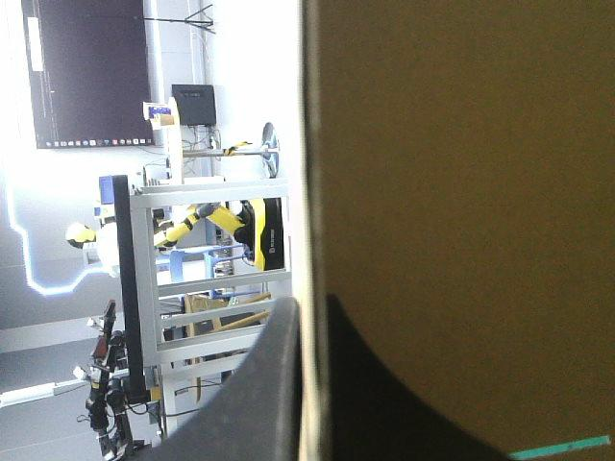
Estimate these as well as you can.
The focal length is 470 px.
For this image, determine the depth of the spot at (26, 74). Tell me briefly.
Estimated at 4.51 m.
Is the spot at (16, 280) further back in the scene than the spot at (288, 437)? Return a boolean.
true
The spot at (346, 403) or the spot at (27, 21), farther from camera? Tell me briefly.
The spot at (27, 21) is more distant.
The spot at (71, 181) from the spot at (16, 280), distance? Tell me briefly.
That's roughly 1.07 m.
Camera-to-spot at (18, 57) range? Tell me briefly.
It's about 4.48 m away.
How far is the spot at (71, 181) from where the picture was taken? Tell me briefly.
Depth: 4.67 m.
